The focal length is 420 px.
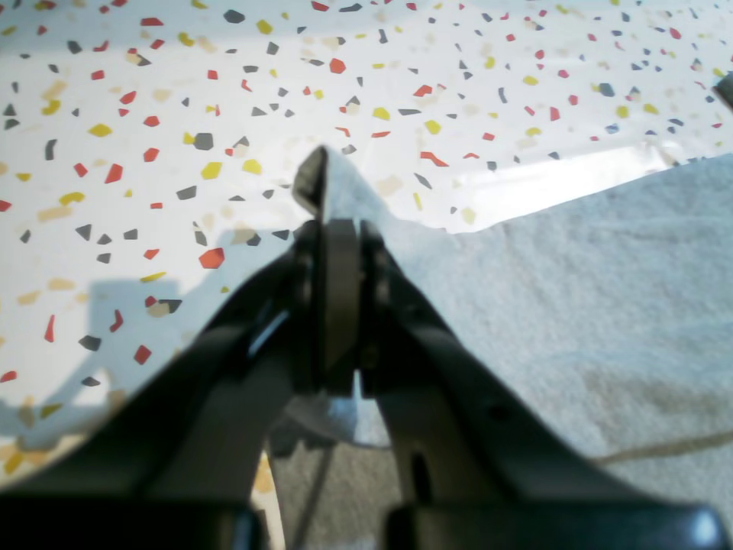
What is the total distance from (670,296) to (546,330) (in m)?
0.083

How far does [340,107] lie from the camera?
0.928ft

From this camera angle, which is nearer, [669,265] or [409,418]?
[409,418]

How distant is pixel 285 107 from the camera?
10.80 inches

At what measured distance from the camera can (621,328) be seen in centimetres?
24.0

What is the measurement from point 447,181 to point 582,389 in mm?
144

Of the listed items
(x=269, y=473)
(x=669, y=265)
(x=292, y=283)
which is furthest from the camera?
(x=669, y=265)

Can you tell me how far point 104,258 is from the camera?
0.216 meters

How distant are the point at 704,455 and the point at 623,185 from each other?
0.564 feet

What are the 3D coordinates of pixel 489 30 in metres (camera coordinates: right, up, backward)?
(0.097, 0.194, -0.338)

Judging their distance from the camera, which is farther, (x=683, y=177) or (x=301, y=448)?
(x=683, y=177)

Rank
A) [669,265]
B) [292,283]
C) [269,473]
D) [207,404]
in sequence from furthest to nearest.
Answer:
[669,265]
[269,473]
[292,283]
[207,404]

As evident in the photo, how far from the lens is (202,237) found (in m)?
0.230

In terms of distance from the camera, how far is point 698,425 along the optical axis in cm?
22.0

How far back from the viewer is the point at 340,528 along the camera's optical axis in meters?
0.180

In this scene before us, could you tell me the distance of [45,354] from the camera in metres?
0.194

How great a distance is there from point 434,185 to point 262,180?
0.110m

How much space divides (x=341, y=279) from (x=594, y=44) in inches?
14.65

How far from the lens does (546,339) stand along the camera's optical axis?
231 mm

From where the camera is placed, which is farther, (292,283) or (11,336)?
(11,336)

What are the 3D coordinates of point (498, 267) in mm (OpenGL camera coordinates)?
(75, 4, -245)

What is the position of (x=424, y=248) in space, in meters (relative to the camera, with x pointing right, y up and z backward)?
(0.032, 0.015, -0.236)

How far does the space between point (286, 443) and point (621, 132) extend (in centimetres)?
31.7
